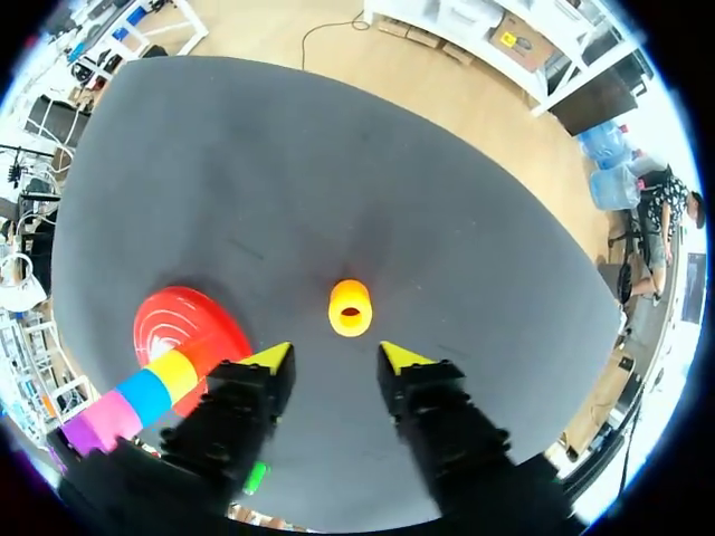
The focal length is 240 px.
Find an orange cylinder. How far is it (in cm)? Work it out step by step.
Pixel: (351, 307)
Edges: (329, 308), (371, 308)
Size in pixels = 371 - 329 = 42 px
Physical size ≈ 3.0 cm
Distance from the camera = focal length * physical size / size in pixels = 240 * 3.0 / 42 = 17.1 cm
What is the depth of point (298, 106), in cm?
19.5
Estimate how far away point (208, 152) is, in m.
0.200
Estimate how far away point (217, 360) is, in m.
0.185
